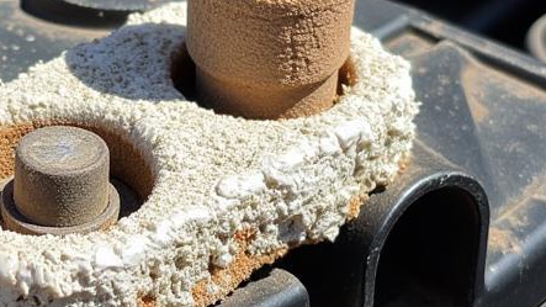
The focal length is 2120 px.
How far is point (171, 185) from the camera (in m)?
0.27
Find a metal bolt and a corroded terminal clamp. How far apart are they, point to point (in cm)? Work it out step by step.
Metal bolt: at (59, 181), depth ≈ 26.2 cm
Corroded terminal clamp: at (167, 131), depth ≈ 27.6 cm
Difference in the image plane ≈ 1.5 cm
Depth difference = 27.6 − 26.2 = 1.4 cm
Distance = √(difference in the image plane² + depth difference²) = √(1.5² + 1.4²) = 2.1 cm
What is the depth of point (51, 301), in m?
0.26
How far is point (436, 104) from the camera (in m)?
0.32
